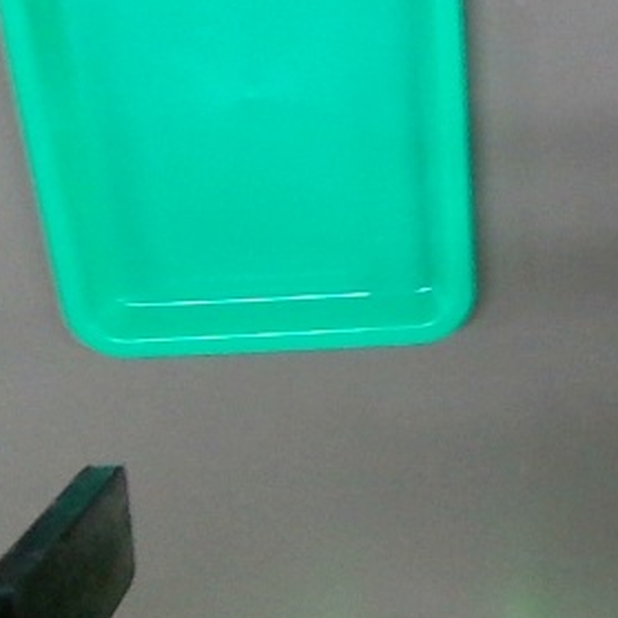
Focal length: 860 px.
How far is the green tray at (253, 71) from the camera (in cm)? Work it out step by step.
Actual size ≈ 26.6 cm
Edge pixels: (13, 84), (464, 61)
Size in pixels = √((464 − 13)² + (84 − 61)²) = 452 px
Distance from the camera = focal length × actual size / size in pixels = 860 × 26.6 / 452 = 50.6 cm
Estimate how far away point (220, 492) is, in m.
0.627
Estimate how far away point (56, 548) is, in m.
0.123
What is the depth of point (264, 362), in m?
0.593
